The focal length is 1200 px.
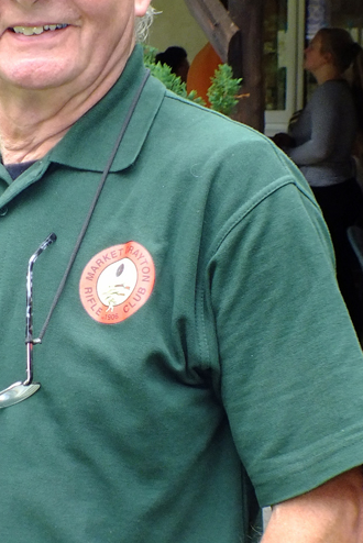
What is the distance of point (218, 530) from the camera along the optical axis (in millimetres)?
1422

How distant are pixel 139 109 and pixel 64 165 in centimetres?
12

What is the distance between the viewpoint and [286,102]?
9.47m

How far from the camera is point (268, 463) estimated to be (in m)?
1.35

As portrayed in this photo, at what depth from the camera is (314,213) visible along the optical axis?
139 centimetres

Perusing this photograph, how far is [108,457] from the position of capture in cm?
139

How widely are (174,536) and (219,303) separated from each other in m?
0.29

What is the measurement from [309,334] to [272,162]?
0.21 m

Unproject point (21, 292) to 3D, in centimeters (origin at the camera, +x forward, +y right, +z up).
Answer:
(147, -20, -3)

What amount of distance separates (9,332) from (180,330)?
23 cm

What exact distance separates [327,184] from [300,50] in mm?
2600

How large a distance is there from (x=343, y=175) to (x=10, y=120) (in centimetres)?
558

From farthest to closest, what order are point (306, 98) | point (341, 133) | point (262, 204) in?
point (306, 98)
point (341, 133)
point (262, 204)

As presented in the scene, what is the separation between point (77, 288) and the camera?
4.68 feet

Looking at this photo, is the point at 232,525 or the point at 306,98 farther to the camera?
the point at 306,98

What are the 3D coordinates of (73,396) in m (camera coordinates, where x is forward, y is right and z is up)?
(1.40, -0.13, -0.15)

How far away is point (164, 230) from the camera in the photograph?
1392mm

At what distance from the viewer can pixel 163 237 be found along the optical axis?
139 cm

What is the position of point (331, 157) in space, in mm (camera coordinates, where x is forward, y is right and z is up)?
(7010, 865, 656)

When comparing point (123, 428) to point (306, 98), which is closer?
point (123, 428)

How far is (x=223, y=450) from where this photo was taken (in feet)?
4.69

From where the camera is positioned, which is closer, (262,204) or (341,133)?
(262,204)

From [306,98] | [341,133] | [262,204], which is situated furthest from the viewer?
[306,98]
